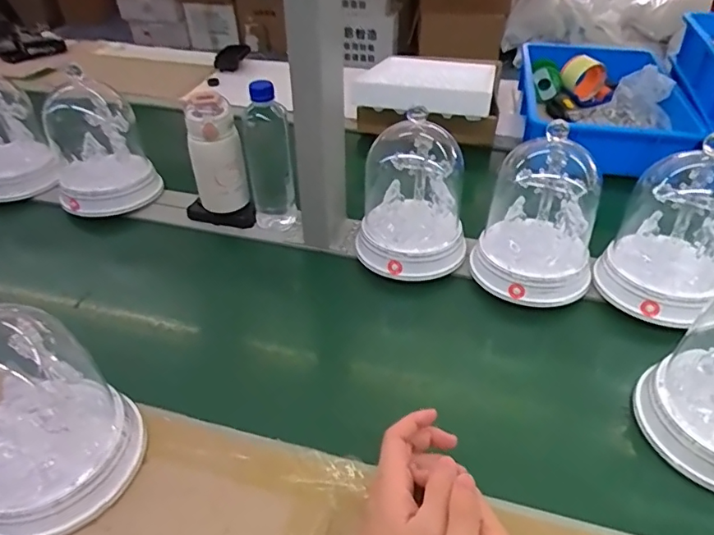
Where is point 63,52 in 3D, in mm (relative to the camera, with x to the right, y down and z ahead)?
(-799, -587, 1400)

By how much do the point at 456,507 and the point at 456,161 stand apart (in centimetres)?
41.9

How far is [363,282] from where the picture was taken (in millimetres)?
802

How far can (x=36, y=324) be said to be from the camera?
1.389 feet

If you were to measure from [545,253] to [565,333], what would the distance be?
0.407ft

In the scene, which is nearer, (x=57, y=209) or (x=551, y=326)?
(x=551, y=326)

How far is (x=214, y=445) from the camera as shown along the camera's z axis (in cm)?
49.6

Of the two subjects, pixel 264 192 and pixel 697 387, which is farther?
pixel 264 192

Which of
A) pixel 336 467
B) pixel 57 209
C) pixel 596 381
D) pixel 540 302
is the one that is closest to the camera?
pixel 336 467

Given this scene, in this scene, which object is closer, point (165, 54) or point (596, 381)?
point (596, 381)

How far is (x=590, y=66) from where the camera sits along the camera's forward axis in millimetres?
1074

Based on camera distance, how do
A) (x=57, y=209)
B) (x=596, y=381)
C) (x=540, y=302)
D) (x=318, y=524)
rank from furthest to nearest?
(x=57, y=209) → (x=596, y=381) → (x=540, y=302) → (x=318, y=524)

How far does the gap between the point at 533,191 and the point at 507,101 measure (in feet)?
1.977

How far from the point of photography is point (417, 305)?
0.777 m

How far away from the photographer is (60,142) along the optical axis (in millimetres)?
873

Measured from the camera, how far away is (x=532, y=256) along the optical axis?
2.187 feet

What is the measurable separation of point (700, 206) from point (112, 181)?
2.769 feet

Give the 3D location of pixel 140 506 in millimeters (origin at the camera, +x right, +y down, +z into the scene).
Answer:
(-192, 212, 455)

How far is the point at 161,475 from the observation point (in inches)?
18.68

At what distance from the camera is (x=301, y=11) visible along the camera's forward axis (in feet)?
1.733

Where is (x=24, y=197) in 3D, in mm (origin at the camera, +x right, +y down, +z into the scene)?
(-552, -117, 853)

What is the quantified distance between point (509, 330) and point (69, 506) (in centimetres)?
55.9

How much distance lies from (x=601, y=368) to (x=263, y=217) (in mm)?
538
